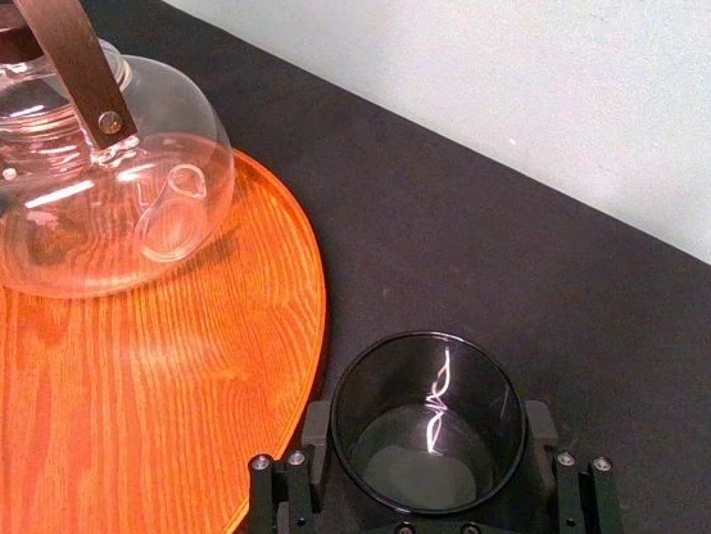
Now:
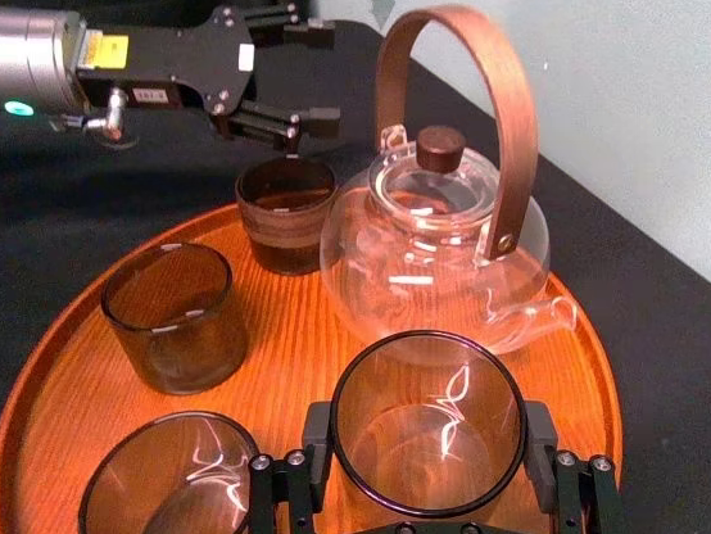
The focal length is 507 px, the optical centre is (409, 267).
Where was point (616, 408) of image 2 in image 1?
[322, 270]
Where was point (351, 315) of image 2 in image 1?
[0, 262]
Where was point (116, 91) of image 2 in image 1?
out of view
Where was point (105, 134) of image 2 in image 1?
out of view
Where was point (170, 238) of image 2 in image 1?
out of view
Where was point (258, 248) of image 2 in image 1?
out of view
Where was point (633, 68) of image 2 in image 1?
out of view
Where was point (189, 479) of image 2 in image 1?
out of view
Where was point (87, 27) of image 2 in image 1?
out of view
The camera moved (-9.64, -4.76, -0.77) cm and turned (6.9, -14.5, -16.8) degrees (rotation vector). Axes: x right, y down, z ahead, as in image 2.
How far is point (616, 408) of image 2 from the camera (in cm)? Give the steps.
In image 1: (322, 270)
Lens distortion: small
Without the rotation = (322, 270) rotated by (-6.9, 14.5, 16.8) degrees = (443, 324)
Parallax in x = 443 − 616 = -173 px
Pixels from centre = 443 − 409 = 34 px
Depth = (focal length × move right − pixels from centre × move ahead) / parallax = (507 × (-9.64) − 34 × (-0.77)) / (-173) = (-4887.48 − (-26.18)) / (-173) = -4861.3 / (-173) = 28.1 cm
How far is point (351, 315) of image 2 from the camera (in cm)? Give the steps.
In image 1: (0, 262)
Lens distortion: small
Without the rotation = (0, 262) rotated by (-6.9, 14.5, 16.8) degrees = (187, 235)
Parallax in x = 187 − 351 = -164 px
Pixels from centre = 187 − 409 = -222 px
Depth = (focal length × move right − pixels from centre × move ahead) / parallax = (507 × (-9.64) − (-222) × (-0.77)) / (-164) = (-4887.48 − 170.94) / (-164) = -5058.42 / (-164) = 30.8 cm
